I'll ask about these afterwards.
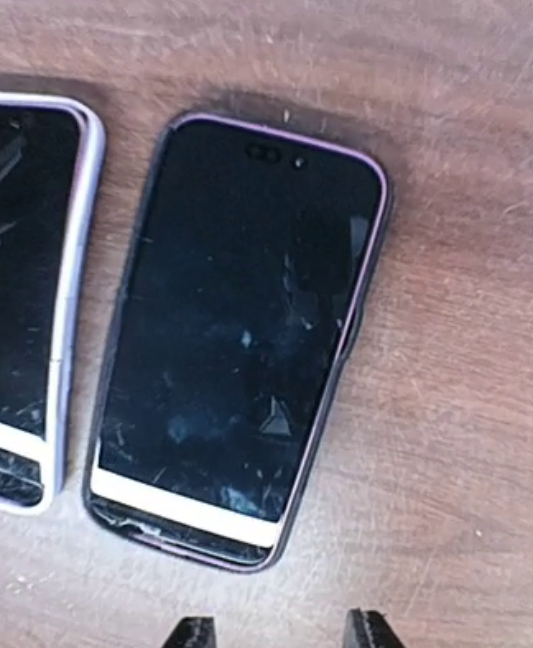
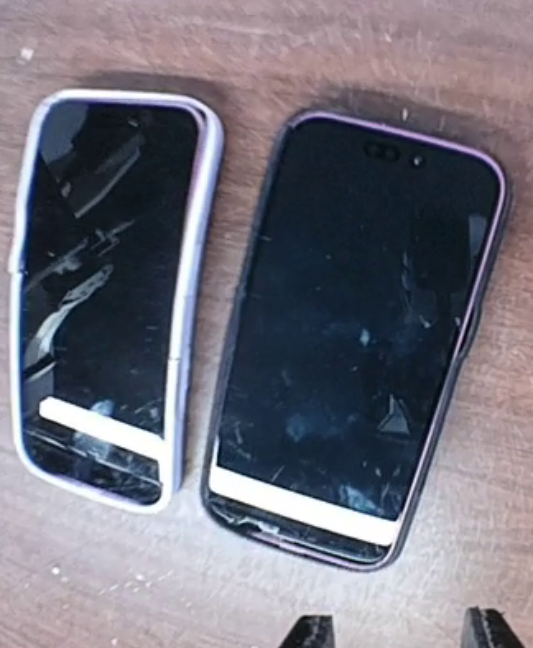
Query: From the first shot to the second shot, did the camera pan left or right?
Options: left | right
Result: left
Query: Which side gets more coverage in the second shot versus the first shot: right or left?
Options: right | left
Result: left
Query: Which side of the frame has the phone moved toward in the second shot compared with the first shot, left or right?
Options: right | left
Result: right
